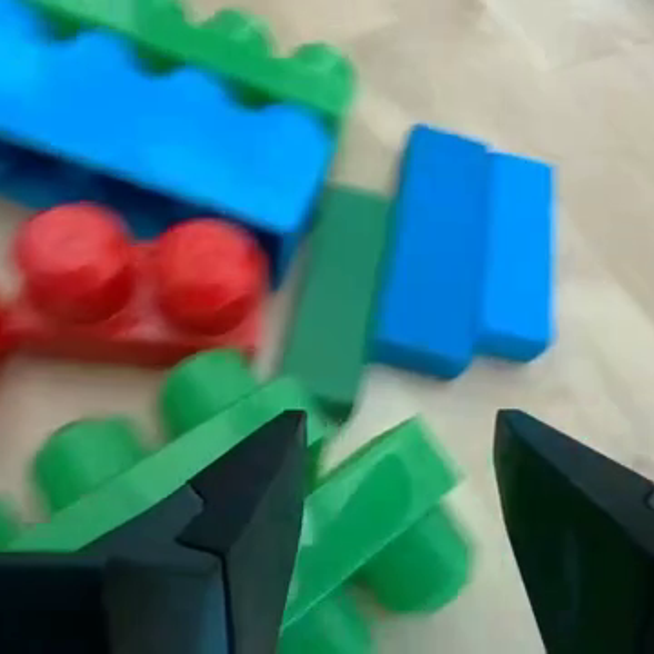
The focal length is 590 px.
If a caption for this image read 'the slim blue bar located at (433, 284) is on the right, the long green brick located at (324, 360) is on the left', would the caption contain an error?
no
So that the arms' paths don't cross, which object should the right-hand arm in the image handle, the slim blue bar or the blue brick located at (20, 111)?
the slim blue bar
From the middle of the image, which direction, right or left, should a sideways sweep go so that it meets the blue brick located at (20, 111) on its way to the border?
left
